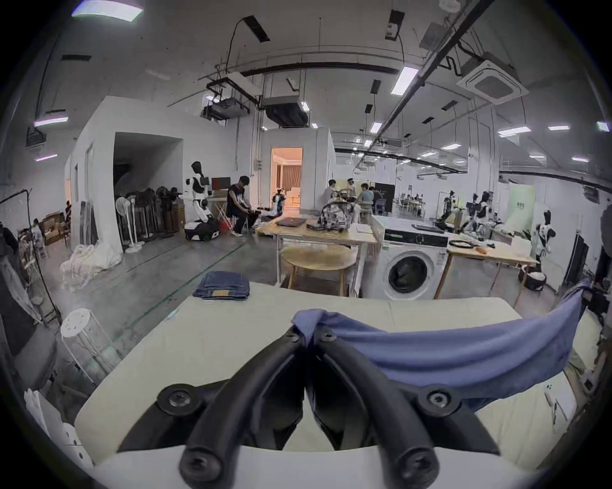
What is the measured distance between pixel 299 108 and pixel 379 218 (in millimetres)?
4454

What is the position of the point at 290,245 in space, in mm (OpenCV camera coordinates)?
(-170, 4, 1989)

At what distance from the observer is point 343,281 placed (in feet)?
5.361

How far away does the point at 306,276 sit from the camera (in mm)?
2235

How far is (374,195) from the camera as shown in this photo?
5.897 m

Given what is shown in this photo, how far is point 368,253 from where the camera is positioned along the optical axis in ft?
5.180

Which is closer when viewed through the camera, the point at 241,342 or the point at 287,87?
the point at 241,342

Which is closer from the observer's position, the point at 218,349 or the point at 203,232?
the point at 218,349

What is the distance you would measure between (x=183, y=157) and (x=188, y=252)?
2.681 meters

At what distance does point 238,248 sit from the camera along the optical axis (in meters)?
2.968

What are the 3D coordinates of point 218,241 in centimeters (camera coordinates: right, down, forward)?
(-170.2, -6.2, 326.0)

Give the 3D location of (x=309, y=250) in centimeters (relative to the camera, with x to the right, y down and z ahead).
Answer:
(3.1, 5.9, 187.2)

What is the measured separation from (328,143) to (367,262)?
5.283m

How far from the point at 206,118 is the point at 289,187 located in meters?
3.794

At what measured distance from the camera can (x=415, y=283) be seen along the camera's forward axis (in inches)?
53.74

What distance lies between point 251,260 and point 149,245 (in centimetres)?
251.8

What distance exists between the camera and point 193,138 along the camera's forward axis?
12.085ft

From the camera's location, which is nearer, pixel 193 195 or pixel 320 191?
pixel 193 195

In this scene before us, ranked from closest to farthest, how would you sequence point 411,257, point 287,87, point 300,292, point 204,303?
point 204,303
point 300,292
point 411,257
point 287,87

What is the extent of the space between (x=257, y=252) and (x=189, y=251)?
1229mm

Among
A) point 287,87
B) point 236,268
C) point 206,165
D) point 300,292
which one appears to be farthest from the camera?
point 287,87

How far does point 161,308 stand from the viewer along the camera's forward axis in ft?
4.498

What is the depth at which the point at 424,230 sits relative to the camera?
4.116 ft
